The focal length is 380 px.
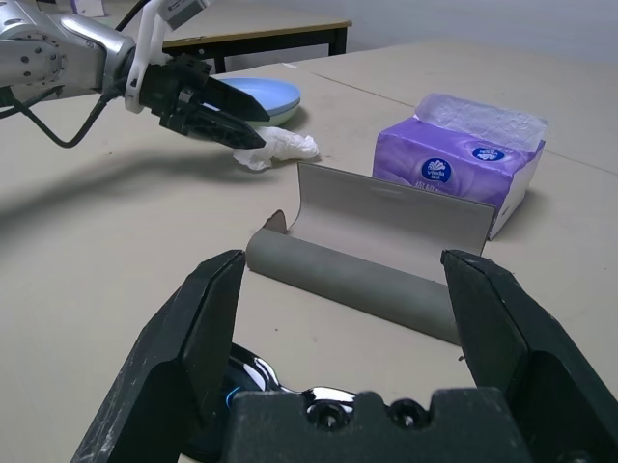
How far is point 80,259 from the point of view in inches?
11.30

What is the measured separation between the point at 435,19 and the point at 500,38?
0.864 ft

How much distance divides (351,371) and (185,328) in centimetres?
15.5

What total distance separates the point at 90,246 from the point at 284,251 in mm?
160

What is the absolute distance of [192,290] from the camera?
0.097 m

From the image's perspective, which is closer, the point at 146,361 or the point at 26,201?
the point at 146,361

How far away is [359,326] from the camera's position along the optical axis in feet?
0.798

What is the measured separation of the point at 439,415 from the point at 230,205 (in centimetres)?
31.7

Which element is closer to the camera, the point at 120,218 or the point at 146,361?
the point at 146,361

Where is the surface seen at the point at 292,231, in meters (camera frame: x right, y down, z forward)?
(-0.011, 0.000, 0.325)

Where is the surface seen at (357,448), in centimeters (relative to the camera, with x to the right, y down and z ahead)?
(0.8, 3.1, 5.4)

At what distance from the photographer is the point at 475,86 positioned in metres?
0.749

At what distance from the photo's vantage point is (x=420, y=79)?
775 millimetres

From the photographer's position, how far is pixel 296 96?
56.3cm

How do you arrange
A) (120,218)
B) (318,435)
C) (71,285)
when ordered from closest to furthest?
(318,435) → (71,285) → (120,218)

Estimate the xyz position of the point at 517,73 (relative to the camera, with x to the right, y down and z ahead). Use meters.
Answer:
(0.475, -0.352, 0.841)

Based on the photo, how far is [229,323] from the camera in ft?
0.364

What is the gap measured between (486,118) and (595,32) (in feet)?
3.340

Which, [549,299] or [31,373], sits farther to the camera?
[549,299]

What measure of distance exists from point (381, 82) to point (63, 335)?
27.37 inches

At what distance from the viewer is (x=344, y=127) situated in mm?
538

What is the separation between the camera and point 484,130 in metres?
0.337

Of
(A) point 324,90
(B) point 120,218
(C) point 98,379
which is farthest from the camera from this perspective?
(A) point 324,90
